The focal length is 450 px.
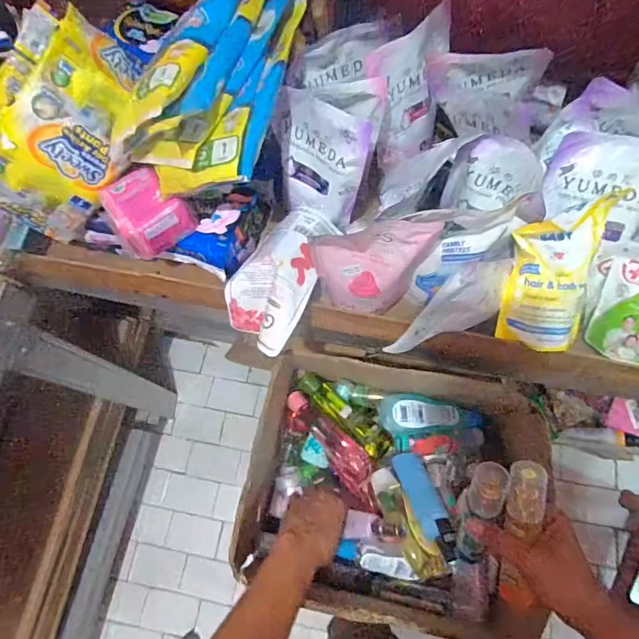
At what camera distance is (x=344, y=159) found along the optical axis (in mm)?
506

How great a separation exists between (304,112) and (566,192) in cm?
31.6

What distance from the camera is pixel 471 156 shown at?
1.609 ft

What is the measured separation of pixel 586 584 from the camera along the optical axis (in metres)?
0.431

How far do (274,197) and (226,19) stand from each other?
0.752ft

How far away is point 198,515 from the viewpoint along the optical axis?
1279 mm

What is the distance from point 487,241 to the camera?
51.9 centimetres

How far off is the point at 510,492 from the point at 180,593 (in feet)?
3.665

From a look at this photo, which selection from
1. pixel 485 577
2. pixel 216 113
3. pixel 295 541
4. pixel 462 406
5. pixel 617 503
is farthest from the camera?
pixel 617 503

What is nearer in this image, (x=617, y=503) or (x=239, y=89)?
(x=239, y=89)

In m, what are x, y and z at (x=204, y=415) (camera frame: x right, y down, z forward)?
(-0.344, 0.286, 1.351)

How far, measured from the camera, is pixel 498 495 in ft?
1.489

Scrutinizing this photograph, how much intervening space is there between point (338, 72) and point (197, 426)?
3.506ft

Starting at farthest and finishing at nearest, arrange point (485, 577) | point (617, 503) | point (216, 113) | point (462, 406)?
point (617, 503), point (462, 406), point (485, 577), point (216, 113)

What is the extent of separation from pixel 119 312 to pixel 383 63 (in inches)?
32.22

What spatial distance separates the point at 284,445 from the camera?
72.8 cm

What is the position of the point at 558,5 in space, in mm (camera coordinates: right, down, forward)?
(353, -464, 666)

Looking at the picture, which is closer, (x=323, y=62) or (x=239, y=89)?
(x=239, y=89)

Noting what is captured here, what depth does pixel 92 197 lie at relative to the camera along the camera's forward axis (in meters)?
0.542

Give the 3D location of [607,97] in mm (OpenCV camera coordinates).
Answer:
(317, -244, 497)

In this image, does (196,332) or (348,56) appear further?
(196,332)

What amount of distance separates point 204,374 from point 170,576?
557mm

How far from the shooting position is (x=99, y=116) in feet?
1.636
